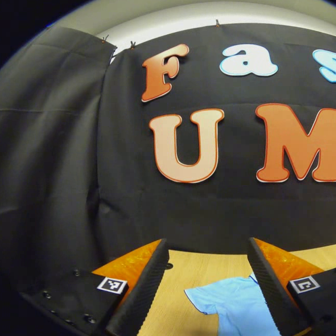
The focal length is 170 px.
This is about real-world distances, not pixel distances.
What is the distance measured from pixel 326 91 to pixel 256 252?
2.326 ft

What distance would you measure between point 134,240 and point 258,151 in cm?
71.7

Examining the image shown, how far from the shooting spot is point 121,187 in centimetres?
71.5

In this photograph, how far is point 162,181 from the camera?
0.69 m

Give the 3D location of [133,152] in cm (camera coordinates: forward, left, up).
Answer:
(71.3, 15.3, 7.8)

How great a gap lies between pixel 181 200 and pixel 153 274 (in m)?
0.57

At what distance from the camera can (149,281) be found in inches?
3.41

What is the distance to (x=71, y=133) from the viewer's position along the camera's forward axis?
614mm

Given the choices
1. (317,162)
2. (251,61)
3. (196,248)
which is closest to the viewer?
(317,162)

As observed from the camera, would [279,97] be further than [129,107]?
No

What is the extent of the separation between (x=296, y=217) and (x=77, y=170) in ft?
3.01

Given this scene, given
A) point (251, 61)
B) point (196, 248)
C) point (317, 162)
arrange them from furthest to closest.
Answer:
point (196, 248)
point (251, 61)
point (317, 162)

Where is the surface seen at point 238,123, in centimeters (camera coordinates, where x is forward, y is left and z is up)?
(53.1, -24.1, 18.6)

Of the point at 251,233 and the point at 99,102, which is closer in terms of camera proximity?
the point at 251,233

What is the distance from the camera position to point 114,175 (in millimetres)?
713

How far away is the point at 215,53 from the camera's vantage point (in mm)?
552

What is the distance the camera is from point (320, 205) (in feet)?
1.34

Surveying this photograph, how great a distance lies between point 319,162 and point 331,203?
21.1 cm

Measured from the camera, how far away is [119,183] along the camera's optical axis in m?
0.71

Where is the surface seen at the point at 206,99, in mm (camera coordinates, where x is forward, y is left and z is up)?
(574, -135, 301)

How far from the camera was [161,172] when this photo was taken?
678mm

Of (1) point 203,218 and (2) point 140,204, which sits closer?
(1) point 203,218

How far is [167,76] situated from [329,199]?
0.92m
